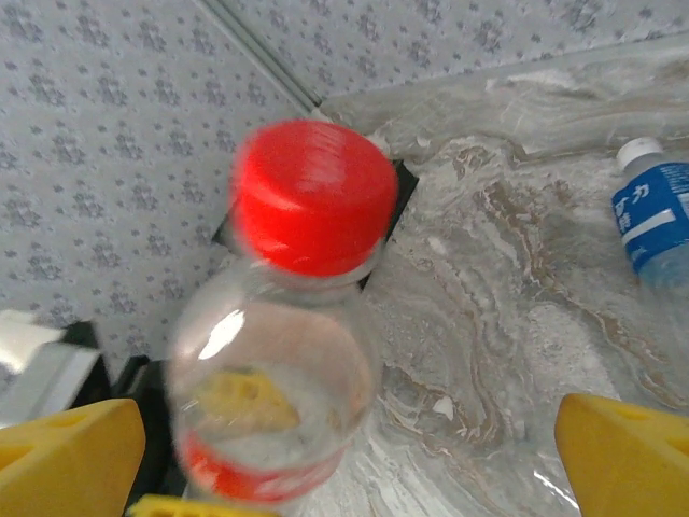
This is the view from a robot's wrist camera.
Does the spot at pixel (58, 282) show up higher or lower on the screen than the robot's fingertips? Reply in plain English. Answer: The spot at pixel (58, 282) is higher in the picture.
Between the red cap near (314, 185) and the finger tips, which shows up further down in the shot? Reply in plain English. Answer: The finger tips are further down in the shot.
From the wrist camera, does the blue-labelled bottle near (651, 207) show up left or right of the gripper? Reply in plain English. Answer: I'm going with right.
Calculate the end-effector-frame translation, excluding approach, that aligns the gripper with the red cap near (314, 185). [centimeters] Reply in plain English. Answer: The move is 1 cm to the left and 5 cm up.
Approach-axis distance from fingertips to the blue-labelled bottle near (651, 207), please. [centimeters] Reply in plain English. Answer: Still 21 cm.
